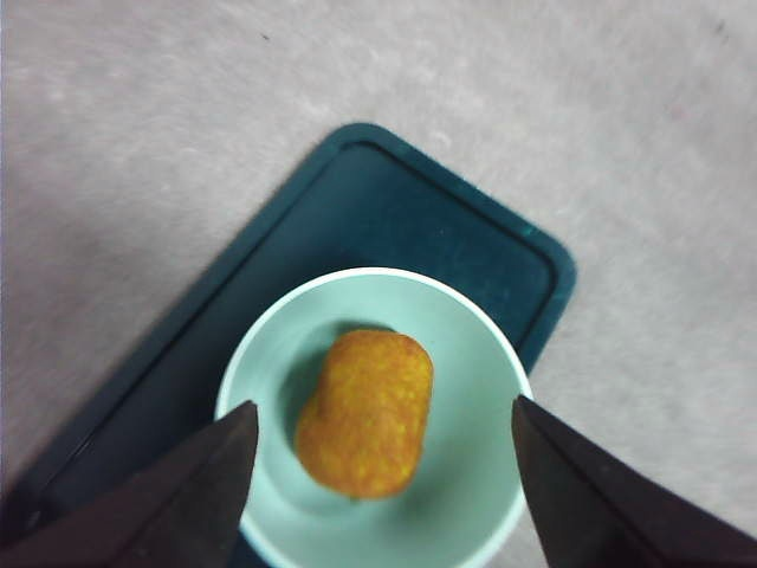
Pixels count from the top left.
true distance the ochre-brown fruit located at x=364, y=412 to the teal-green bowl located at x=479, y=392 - 5.6 centimeters
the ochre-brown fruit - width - 5.1 centimeters
